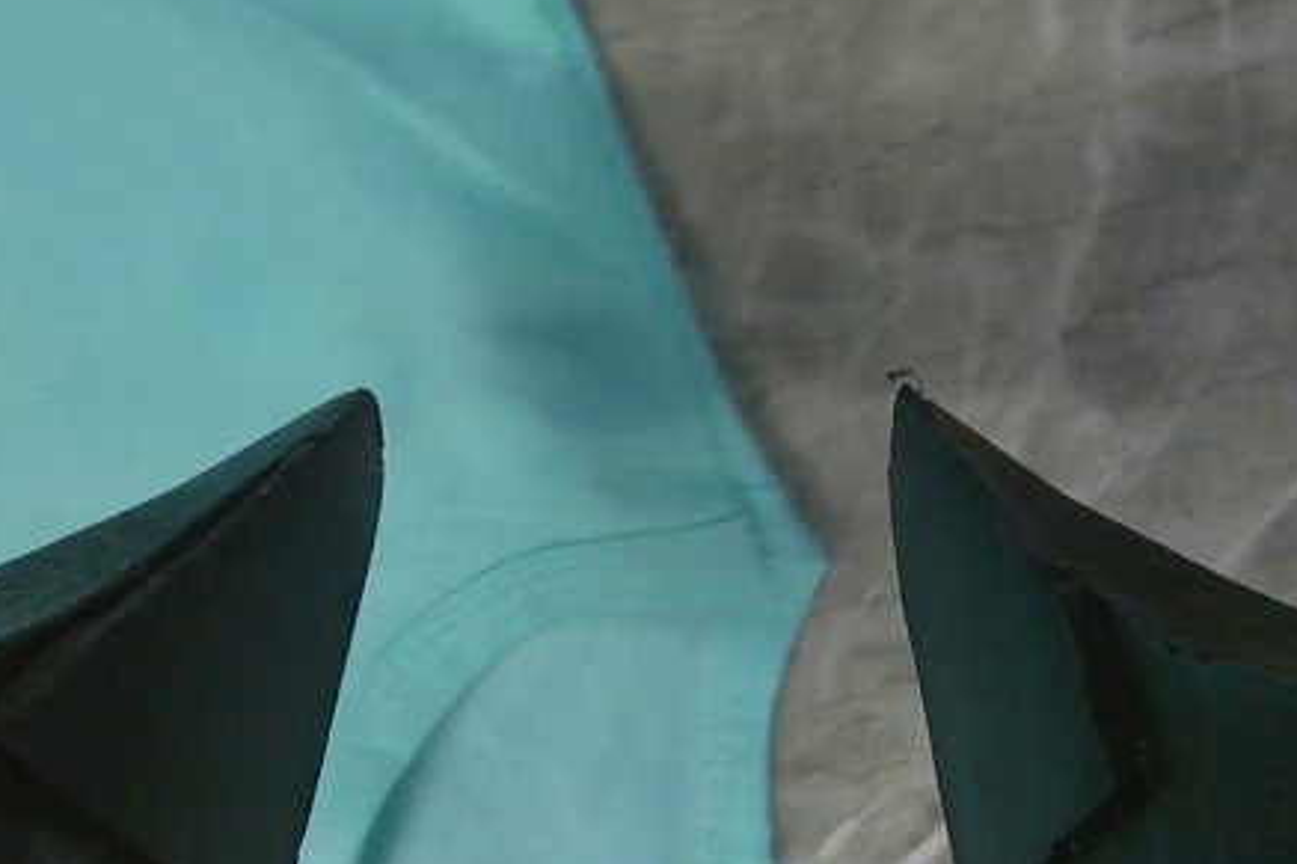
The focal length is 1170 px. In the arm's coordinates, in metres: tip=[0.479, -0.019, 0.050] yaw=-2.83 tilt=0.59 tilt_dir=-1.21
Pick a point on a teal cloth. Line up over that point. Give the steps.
Teal cloth: at (155, 108)
Going straight down, the gripper lands at: (645, 333)
Offset right in the picture ≈ -0.074 m
Offset up in the picture ≈ 0.035 m
Picture right, in the arm's axes = (cos(yaw), sin(yaw)) = (cos(-2.83), sin(-2.83)) = (-0.952, -0.307)
Picture up, in the arm's axes = (-sin(yaw), cos(yaw)) = (0.307, -0.952)
Move = offset right · picture right + offset up · picture up = -0.074 · (-0.952, -0.307) + 0.035 · (0.307, -0.952) = (0.081, -0.011) m
Target = tip + move = (0.479, -0.019) + (0.081, -0.011) = (0.560, -0.030) m
Length of the move = √(0.081² + (-0.011)²) = 0.082 m
Lined up before moving (within 0.02 m)? 0.082 ≥ 0.02, so no
